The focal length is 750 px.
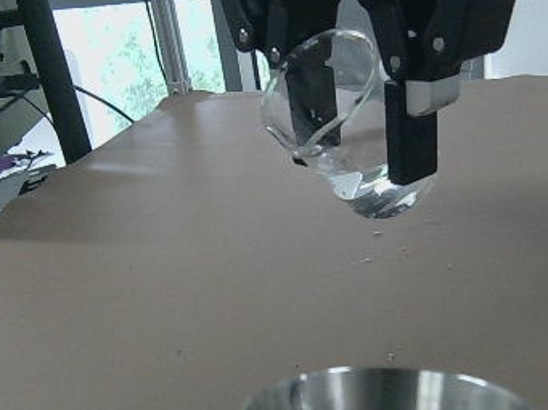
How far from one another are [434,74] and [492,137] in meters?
0.672

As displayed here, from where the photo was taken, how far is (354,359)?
0.513 meters

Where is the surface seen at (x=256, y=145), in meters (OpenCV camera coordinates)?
(-0.023, -0.079, 1.021)

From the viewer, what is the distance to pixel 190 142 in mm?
1081

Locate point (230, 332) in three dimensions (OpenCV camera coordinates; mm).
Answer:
(-33, 98, 573)

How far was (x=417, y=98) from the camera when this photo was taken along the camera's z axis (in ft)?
0.941

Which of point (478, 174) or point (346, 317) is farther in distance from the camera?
point (478, 174)

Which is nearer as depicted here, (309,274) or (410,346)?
(410,346)

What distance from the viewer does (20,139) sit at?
1084 mm

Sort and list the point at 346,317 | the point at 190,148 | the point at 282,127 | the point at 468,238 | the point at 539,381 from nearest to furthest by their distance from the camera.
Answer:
the point at 282,127
the point at 539,381
the point at 346,317
the point at 468,238
the point at 190,148

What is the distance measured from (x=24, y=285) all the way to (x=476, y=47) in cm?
54.7

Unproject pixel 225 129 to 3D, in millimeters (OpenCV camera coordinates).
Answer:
(-70, -110, 1120)

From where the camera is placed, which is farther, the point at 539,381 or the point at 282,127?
the point at 539,381

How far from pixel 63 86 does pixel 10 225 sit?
0.278 metres

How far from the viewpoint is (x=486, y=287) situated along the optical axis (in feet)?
1.899

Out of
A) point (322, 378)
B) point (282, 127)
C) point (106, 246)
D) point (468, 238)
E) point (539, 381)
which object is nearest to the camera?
point (322, 378)

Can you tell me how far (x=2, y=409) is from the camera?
51.9 centimetres

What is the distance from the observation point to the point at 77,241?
78.9cm

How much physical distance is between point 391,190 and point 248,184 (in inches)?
22.50

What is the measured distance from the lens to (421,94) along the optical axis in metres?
0.285

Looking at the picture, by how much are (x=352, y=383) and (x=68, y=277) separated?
2.029ft

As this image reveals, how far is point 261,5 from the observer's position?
320 mm

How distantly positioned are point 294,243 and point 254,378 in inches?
8.61
